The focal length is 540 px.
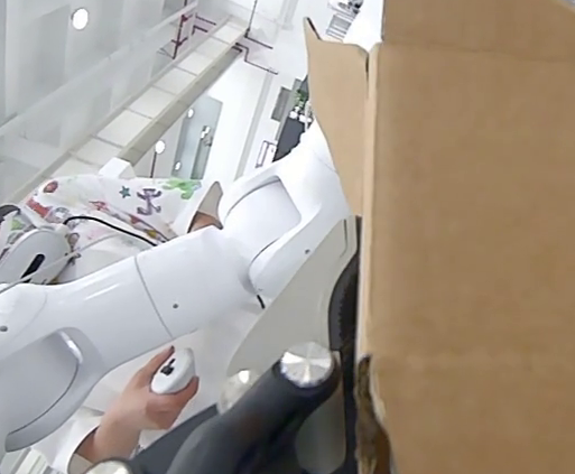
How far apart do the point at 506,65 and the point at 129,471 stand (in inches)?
3.88

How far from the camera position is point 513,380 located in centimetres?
6.2

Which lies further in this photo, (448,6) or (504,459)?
(448,6)

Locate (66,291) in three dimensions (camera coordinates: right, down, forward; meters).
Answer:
(-0.202, 0.049, 0.533)

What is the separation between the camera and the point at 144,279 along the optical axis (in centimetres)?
54.0

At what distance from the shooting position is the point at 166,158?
270.59 inches

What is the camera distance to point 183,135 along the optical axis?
6.860 metres

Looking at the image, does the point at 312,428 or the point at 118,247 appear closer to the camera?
the point at 312,428

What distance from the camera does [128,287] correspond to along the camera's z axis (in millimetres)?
537

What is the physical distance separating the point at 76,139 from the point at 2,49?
4.770 feet

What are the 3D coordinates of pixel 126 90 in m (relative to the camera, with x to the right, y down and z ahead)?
(-2.013, -1.859, 7.001)

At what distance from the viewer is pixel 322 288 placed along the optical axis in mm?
101

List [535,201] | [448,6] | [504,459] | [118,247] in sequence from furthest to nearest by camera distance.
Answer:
1. [118,247]
2. [448,6]
3. [535,201]
4. [504,459]

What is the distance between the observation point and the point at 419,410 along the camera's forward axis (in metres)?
0.061

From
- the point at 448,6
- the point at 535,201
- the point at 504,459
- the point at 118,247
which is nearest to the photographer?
the point at 504,459

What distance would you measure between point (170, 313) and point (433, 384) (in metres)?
0.493

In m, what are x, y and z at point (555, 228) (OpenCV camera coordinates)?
(0.041, -0.001, 0.077)

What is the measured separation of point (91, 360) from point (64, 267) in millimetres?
378

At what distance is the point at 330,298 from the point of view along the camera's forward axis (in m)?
0.097

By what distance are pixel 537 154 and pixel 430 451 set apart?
5.7cm

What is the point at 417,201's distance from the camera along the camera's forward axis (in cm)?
8.3

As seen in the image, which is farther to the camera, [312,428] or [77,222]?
[77,222]

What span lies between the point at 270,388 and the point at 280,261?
16.78 inches
